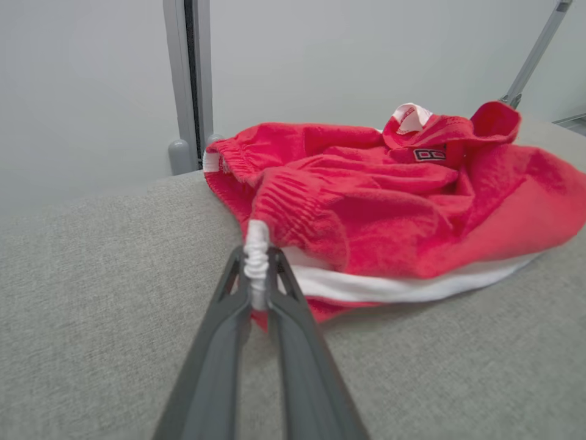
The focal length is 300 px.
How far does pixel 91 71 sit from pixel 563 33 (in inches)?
49.50

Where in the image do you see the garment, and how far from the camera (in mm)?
[393, 201], 150 mm

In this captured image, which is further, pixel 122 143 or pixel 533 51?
pixel 533 51

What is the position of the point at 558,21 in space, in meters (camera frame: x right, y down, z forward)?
(0.740, -0.555, 0.878)

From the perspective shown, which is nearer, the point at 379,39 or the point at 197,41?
the point at 197,41

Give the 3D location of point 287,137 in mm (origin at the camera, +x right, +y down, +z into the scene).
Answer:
(-4, -62, 230)

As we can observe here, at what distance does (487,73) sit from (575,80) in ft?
1.949

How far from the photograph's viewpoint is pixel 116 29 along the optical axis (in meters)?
0.392

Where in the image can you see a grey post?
(188, 85)

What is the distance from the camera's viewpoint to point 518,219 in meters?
0.185

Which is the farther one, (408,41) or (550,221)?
(408,41)

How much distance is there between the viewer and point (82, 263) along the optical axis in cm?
16.9

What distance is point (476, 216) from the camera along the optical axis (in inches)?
7.50

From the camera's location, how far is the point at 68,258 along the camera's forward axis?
0.172 meters

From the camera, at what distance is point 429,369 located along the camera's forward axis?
0.468 feet

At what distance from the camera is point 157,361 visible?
12.9cm

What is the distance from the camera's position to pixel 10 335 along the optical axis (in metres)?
0.129

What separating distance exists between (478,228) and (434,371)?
3.35 inches

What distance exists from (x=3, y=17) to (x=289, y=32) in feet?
1.328
